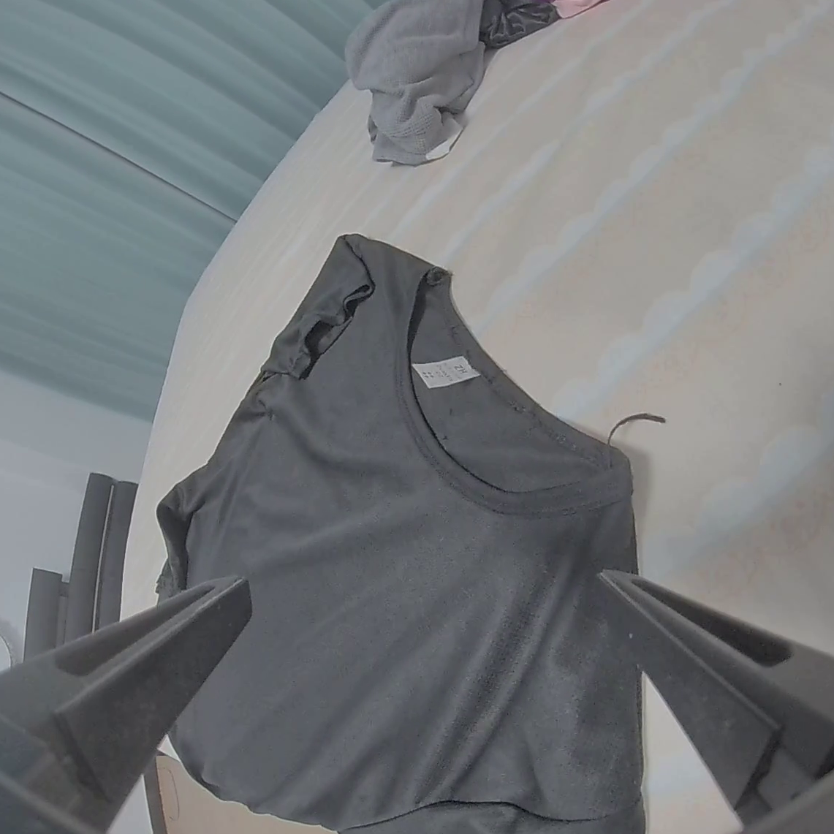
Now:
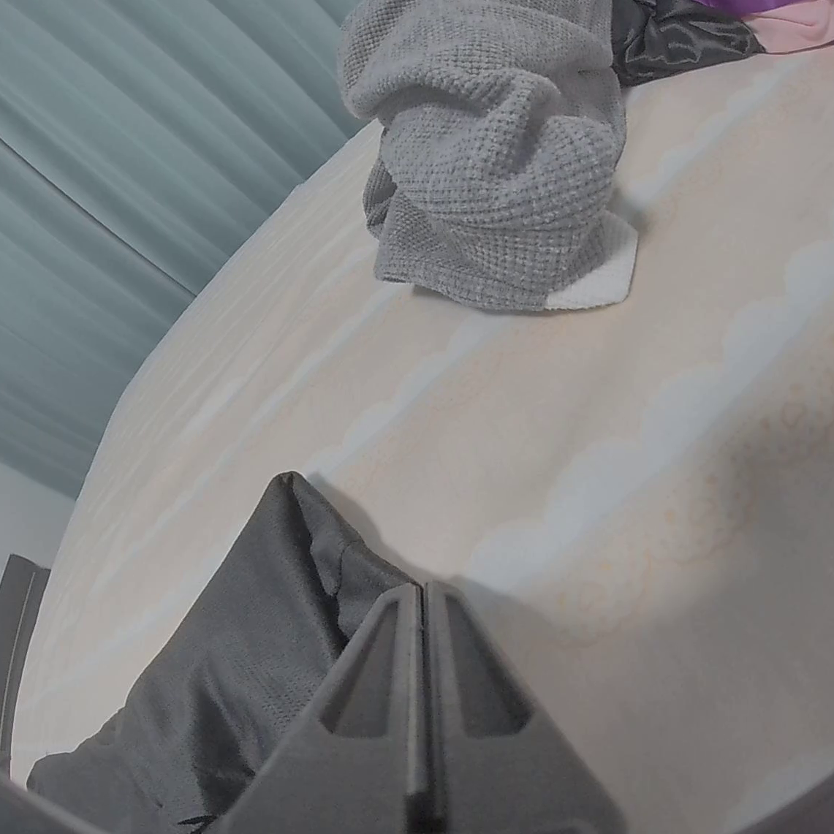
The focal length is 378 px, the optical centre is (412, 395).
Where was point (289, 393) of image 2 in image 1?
[341, 219]
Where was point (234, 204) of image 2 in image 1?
[262, 136]
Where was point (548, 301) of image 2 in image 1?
[426, 157]
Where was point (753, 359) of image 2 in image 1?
[471, 157]
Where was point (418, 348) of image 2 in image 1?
[391, 184]
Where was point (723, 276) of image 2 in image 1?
[475, 137]
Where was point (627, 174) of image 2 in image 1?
[470, 103]
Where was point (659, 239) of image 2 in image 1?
[467, 129]
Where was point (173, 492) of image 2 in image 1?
[278, 290]
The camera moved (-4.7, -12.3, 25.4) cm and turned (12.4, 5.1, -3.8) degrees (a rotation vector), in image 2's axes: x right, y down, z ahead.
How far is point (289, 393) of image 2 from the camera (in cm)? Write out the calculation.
In image 1: (341, 219)
Lens distortion: too large to triangulate
Depth by eye ≈ 20.4 cm
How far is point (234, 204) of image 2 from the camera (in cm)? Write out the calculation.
In image 1: (262, 136)
Lens distortion: too large to triangulate
Depth by eye ≈ 110.9 cm
